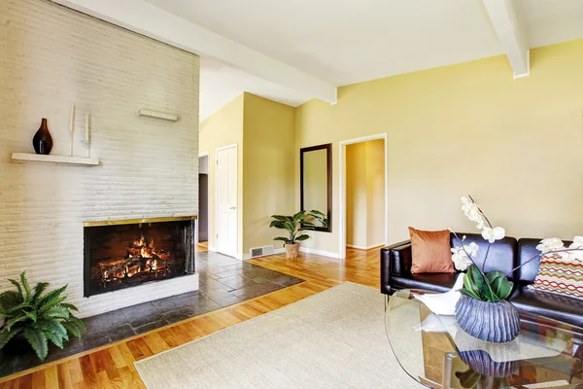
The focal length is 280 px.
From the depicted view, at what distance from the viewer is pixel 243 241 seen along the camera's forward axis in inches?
192

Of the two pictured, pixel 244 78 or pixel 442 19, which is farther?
pixel 244 78

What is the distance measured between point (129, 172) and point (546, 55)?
15.5ft

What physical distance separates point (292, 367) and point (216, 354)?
57cm

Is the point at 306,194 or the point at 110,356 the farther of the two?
the point at 306,194

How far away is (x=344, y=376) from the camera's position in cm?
176

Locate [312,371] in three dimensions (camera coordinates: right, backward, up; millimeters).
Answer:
(136, -1824, -1152)

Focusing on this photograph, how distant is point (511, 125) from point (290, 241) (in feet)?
11.9

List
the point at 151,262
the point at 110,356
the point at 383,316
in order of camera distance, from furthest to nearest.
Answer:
the point at 151,262, the point at 383,316, the point at 110,356

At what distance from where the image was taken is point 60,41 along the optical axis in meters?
2.48

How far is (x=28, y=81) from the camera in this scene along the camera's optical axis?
2.34m

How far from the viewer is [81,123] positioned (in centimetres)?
260

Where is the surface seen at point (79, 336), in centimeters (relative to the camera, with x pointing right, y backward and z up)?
(-160, -211, -108)

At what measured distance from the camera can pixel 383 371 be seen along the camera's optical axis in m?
1.80

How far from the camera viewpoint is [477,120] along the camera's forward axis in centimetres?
355

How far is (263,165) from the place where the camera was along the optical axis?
205 inches

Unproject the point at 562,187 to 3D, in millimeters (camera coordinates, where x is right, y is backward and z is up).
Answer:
(2938, -3033, 79)

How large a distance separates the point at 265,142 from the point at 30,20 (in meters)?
3.39

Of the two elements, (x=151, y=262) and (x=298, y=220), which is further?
(x=298, y=220)

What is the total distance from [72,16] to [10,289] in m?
2.42

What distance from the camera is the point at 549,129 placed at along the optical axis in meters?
3.10

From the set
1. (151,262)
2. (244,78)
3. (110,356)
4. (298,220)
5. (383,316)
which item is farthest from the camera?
(298,220)

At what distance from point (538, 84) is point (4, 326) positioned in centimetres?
537
